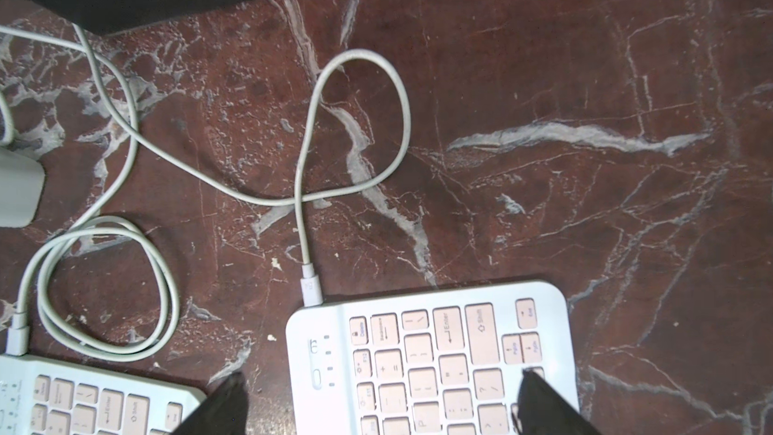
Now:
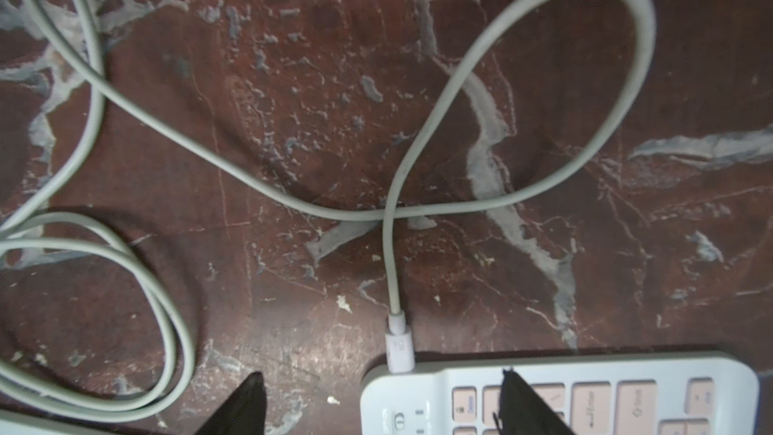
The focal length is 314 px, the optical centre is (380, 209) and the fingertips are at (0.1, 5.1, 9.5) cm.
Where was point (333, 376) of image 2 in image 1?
[271, 319]
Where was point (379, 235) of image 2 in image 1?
[294, 212]
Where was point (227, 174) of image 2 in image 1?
[204, 183]
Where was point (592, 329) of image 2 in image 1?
[444, 269]
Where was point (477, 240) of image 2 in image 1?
[358, 212]
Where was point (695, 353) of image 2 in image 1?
[519, 281]
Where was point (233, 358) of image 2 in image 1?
[205, 309]
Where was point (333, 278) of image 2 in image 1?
[269, 246]
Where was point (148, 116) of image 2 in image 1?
[161, 151]
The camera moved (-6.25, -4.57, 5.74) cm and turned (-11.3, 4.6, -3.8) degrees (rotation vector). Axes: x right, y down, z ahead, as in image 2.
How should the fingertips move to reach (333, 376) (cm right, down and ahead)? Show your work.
Same point in image 1: (271, 319)
Lens distortion: small
Without the rotation = (271, 319) rotated by (11.3, -4.6, 3.8) degrees = (243, 247)
Disparity in y = 247 - 376 = -129 px
Pixels from centre = 247 - 209 = 38 px
Depth = (focal length · move down - pixels from centre · move ahead) / disparity = (314 · (-4.57) - 38 · 5.74) / (-129) = (-1434.98 - 218.12) / (-129) = -1653.1 / (-129) = 12.8 cm
Right of the camera ≈ -1.9 cm
Down from the camera ≈ 6.4 cm
Offset = (right, down, depth) - fingertips = (-1.9, 6.4, 12.8) - (0.1, 5.1, 9.5) = (-2.0, 1.3, 3.3) cm
Between the fingers? no
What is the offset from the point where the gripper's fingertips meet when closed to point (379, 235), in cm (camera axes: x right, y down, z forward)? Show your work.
Same point in image 1: (294, 212)
Lens distortion: small
Without the rotation = (294, 212) rotated by (11.3, -4.6, 3.8) degrees = (266, 142)
Disparity in x = 266 - 379 = -113 px
Pixels from centre = 266 - 380 = -114 px
Depth = (focal length · move right - pixels from centre · move ahead) / disparity = (314 · (-6.25) - (-114) · 5.74) / (-113) = (-1962.5 - (-654.36)) / (-113) = -1308.14 / (-113) = 11.6 cm
Right of the camera = (x - centre x) · depth / focal length = (379 - 380) · 11.6 / 314 = 0.0 cm
Down from the camera = (y - centre y) · depth / focal length = (235 - 209) · 11.6 / 314 = 1.0 cm
Offset = (right, down, depth) - fingertips = (0.0, 1.0, 11.6) - (0.1, 5.1, 9.5) = (-0.1, -4.1, 2.1) cm
Between the fingers? no
